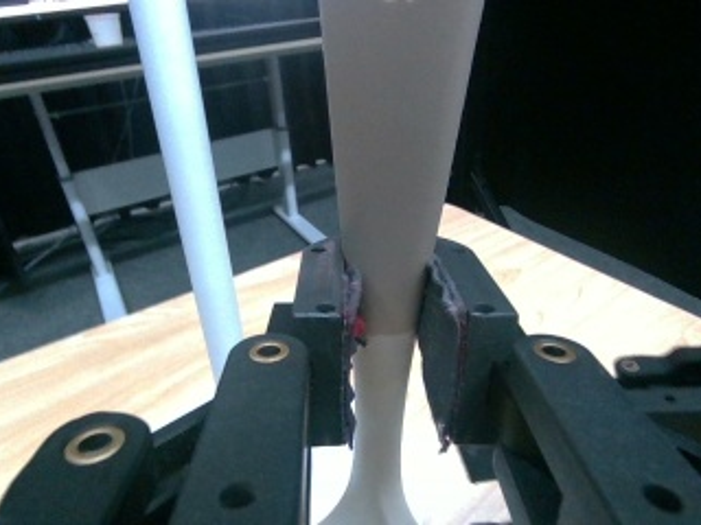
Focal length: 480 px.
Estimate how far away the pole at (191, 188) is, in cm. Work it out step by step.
Actual size ~ 1.9 cm
Edges: (171, 193), (216, 184)
Size in pixels = sqrt((216 - 171)**2 + (193 - 184)**2) = 46 px
Distance from the camera = focal length * actual size / size in pixels = 480 * 1.9 / 46 = 19.8 cm
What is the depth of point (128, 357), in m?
0.441
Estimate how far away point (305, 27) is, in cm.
111.1
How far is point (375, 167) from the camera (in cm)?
7.6
